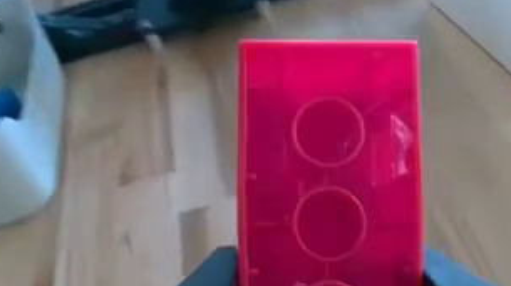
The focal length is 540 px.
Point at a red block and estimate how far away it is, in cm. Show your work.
Position in the image: (327, 211)
Opposite edges: (237, 231), (421, 231)
Size in pixels = 421 - 237 = 184 px
Actual size ≈ 3.1 cm
Distance from the camera = focal length * actual size / size in pixels = 540 * 3.1 / 184 = 9.1 cm
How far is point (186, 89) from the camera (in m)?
0.456
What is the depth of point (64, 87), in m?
0.489
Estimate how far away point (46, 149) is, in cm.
40.9
